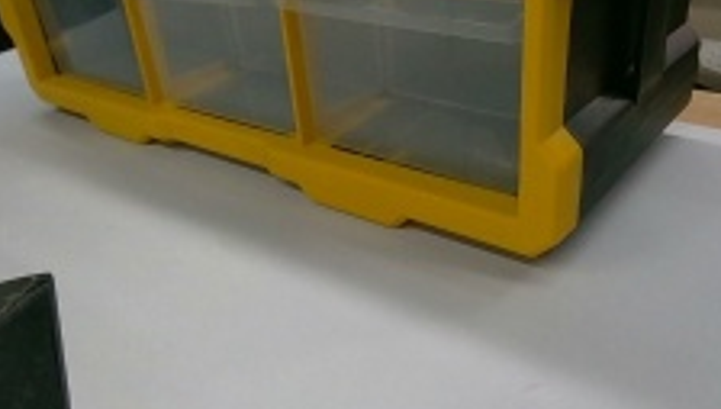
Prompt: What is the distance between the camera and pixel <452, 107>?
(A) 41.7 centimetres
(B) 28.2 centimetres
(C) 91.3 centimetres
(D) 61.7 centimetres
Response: B

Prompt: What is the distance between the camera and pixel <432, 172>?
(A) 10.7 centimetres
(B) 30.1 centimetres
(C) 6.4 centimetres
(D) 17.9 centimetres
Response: B

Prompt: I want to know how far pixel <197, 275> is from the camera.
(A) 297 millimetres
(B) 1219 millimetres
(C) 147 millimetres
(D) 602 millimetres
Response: A

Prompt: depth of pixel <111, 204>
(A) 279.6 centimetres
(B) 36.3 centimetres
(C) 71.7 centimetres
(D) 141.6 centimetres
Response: B

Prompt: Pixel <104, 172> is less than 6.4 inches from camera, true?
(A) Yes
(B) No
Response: B

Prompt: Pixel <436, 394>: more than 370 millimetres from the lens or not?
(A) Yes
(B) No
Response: B

